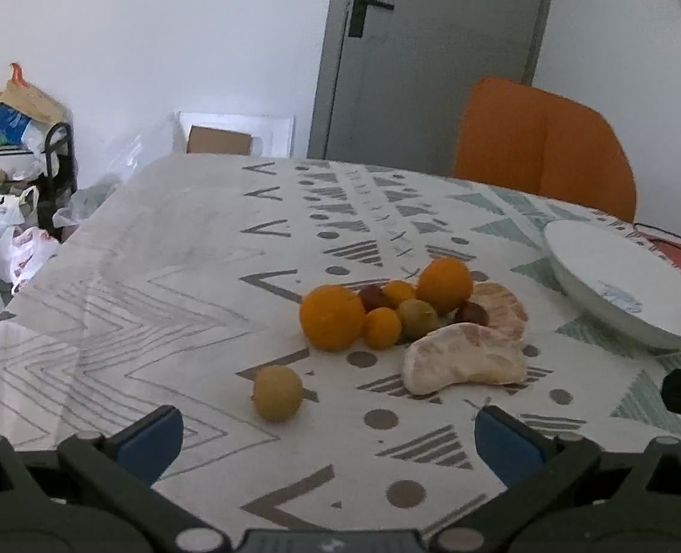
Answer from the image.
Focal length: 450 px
Query: How far back from the lens is the spot at column 529, row 214, in cm? A rough figure will do. Just the number.
Result: 54
Query: Going by depth from the camera, is the spot at column 259, row 110 the nearer one relative to the spot at column 647, row 108?
Result: no
Query: is the spot at column 293, row 18 further away than 300 cm from cam
Result: no
Query: Quick one: depth of the spot at column 531, row 259, in cm? A rough figure will do. Just the number.
Result: 42
Query: So is the spot at column 91, row 9 further from the camera than 300 cm, would you say?
Result: no
